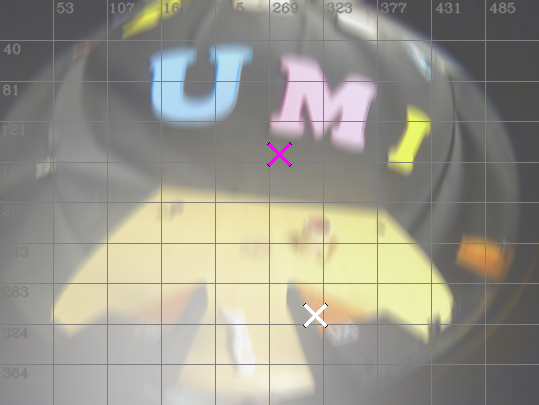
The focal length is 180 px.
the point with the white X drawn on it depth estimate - 9.3 cm
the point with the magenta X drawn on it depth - 60.2 cm
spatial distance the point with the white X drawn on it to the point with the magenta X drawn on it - 57.7 cm
